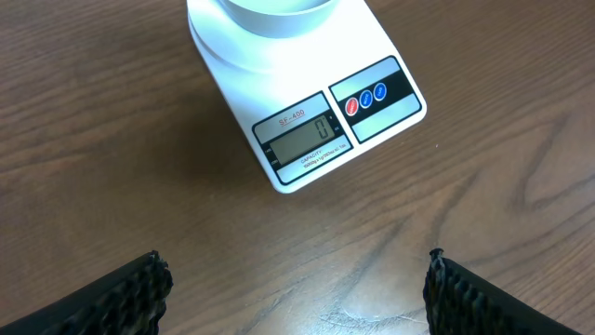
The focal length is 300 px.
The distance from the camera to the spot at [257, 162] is 26 cm.
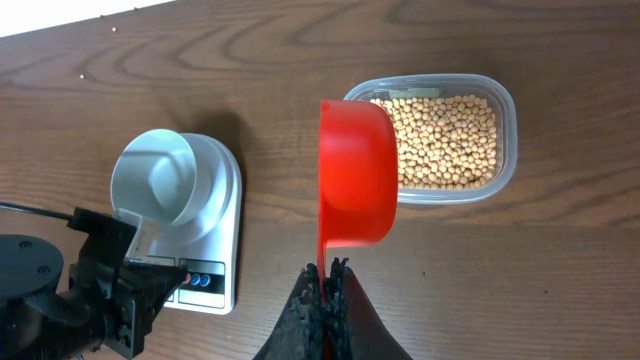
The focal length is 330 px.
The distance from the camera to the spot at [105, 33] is 56 cm.
